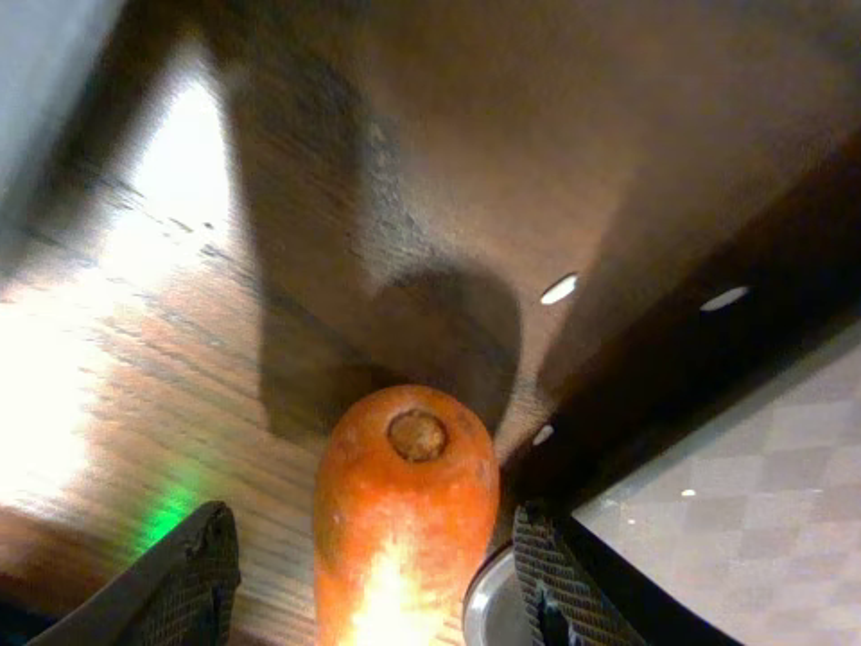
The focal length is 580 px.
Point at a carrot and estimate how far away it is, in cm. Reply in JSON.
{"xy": [409, 469], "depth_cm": 8.6}
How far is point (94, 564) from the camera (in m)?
0.141
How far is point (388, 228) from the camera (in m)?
0.085
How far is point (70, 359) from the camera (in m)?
0.100
